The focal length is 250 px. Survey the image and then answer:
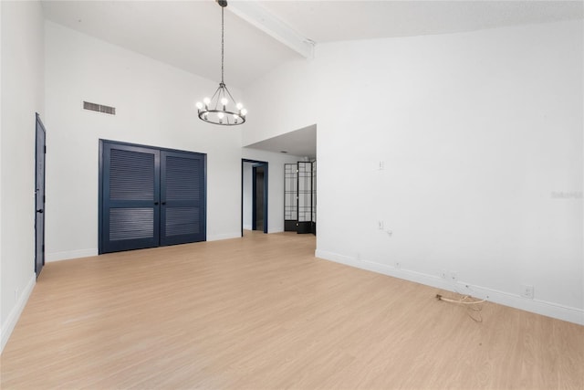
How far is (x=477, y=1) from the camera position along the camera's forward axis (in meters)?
2.62

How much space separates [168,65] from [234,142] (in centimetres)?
241

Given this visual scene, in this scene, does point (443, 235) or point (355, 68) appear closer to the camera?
point (443, 235)

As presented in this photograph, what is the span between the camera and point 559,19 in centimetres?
256

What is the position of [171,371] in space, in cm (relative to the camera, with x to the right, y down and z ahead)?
(-84, 122, 175)

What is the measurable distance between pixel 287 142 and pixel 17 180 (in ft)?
17.2

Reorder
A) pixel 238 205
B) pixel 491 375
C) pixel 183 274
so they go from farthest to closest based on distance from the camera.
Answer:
pixel 238 205 > pixel 183 274 > pixel 491 375

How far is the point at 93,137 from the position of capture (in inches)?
200

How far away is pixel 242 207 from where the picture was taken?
7.51 metres

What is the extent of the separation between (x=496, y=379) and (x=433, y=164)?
246cm

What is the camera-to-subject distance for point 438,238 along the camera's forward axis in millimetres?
3402

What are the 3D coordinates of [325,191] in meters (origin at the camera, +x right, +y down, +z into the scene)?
(0.65, -0.07, 4.88)

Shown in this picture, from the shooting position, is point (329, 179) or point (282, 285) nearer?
point (282, 285)

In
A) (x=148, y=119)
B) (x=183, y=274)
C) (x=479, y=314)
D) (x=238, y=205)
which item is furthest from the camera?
(x=238, y=205)

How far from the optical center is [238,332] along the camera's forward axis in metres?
2.25

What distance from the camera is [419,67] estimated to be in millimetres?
3576

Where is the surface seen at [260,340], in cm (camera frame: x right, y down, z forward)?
(-27, 123, 212)

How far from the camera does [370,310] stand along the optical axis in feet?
8.90

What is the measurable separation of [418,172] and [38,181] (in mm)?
5755

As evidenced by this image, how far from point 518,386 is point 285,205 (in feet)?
24.2

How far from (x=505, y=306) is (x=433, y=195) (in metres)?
1.46

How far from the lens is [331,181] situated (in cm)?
476

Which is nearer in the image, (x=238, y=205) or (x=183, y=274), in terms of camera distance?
(x=183, y=274)
